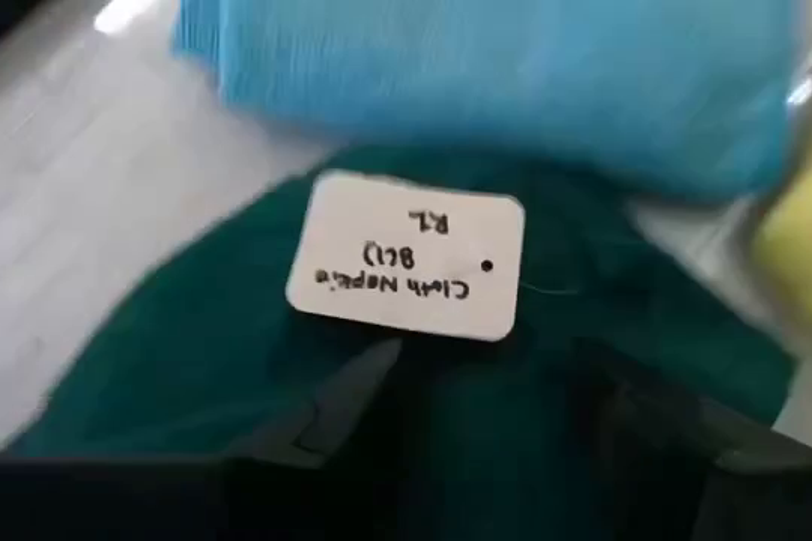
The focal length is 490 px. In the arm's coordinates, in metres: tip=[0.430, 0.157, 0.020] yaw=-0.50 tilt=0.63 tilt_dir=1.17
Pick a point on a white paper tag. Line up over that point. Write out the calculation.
White paper tag: pixel (405, 257)
Going straight down, the gripper lands at: (493, 359)
Offset right in the picture ≈ -0.018 m
Offset up in the picture ≈ 0.019 m
Picture right, in the arm's axes = (cos(yaw), sin(yaw)) = (cos(-0.50), sin(-0.50)) = (0.878, -0.479)
Picture up, in the arm's axes = (-sin(yaw), cos(yaw)) = (0.479, 0.878)
Move = offset right * picture right + offset up * picture up = -0.018 * (0.878, -0.479) + 0.019 * (0.479, 0.878) = (-0.007, 0.025) m
Goal = tip + move = (0.430, 0.157) + (-0.007, 0.025) = (0.423, 0.182) m
Length of the move = sqrt((-0.007)^2 + 0.025^2) = 0.026 m
Lined up before the move (within 0.02 m)? 0.026 >= 0.02, so no
